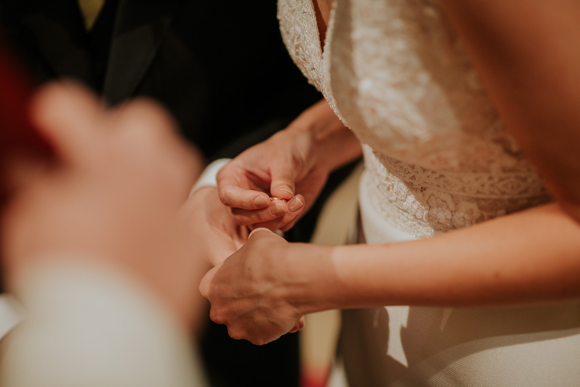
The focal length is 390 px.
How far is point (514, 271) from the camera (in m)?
0.183
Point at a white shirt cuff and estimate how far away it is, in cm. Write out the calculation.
Location: (209, 175)
Endpoints: (190, 195), (225, 158)
Apparent span = √((225 − 190)² + (195 − 158)²) = 51 px
Actual span ≈ 5.0 cm
Distance = focal length × actual span ÷ apparent span = 390 × 5.0 ÷ 51 = 38.2 cm
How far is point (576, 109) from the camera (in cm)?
15.4
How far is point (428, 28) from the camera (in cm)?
18.1
